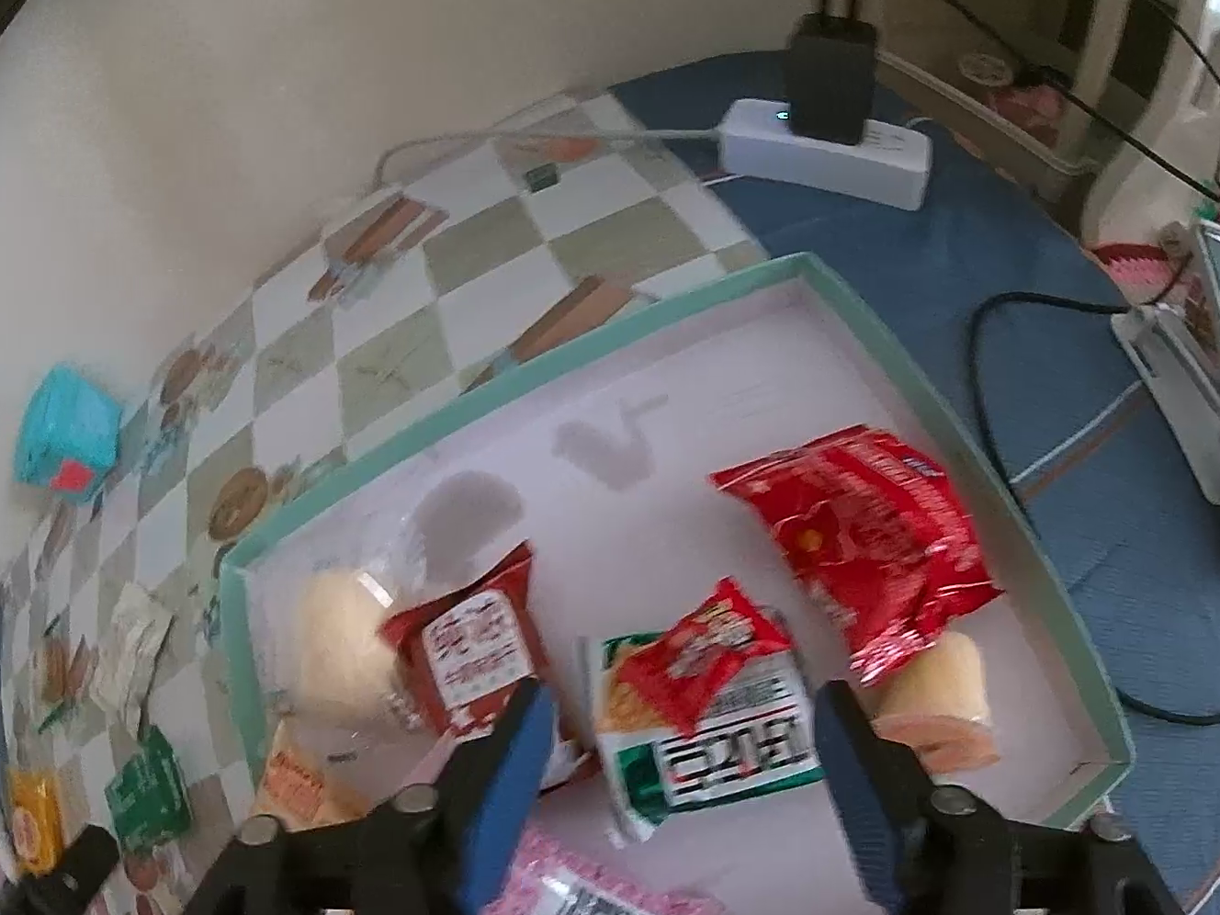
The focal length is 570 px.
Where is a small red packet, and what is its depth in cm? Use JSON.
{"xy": [713, 646], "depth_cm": 15.1}
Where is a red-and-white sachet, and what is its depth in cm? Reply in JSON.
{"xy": [470, 646], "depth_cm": 17.0}
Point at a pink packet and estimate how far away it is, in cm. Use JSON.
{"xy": [576, 914], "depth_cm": 12.8}
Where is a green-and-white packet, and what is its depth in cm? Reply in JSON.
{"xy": [713, 749], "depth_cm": 15.1}
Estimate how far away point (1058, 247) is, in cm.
23.4
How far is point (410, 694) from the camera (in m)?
0.17
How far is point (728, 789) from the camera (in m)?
0.15
